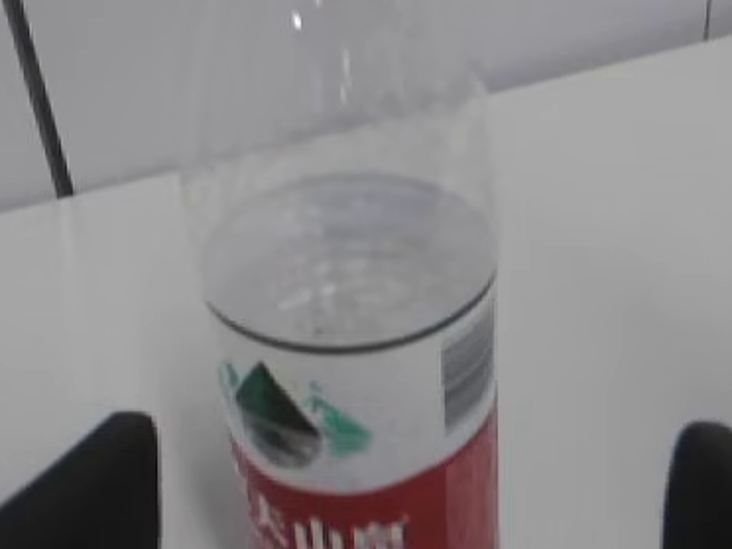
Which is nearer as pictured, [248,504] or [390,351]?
[390,351]

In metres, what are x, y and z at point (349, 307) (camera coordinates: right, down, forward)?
(-0.003, 0.006, 0.171)

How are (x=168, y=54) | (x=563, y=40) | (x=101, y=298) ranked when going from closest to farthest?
(x=101, y=298) < (x=168, y=54) < (x=563, y=40)

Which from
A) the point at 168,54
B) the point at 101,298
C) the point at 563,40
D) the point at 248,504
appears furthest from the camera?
the point at 563,40

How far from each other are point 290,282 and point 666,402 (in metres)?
0.190

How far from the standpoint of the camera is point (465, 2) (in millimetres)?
511

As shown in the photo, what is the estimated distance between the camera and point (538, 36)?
54.0cm

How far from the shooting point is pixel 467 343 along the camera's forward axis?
0.183 m

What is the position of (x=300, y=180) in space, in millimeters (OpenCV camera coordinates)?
(-12, -17, 171)

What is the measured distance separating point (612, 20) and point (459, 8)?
0.343ft

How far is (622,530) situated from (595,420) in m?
0.044

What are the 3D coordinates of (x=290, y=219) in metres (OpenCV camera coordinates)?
(-0.013, -0.010, 0.170)

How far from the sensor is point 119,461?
4.12 inches

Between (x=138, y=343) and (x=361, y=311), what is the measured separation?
0.711 ft

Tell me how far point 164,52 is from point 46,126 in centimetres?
6.5

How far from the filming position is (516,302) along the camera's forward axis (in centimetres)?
37.1

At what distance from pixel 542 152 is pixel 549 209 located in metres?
0.054

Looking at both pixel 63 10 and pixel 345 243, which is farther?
pixel 63 10

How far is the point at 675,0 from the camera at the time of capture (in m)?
0.567

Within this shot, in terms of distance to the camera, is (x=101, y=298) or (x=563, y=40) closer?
(x=101, y=298)

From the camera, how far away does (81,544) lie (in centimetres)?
9.4

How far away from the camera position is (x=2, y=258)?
1.398ft

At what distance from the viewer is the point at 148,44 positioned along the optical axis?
451 millimetres
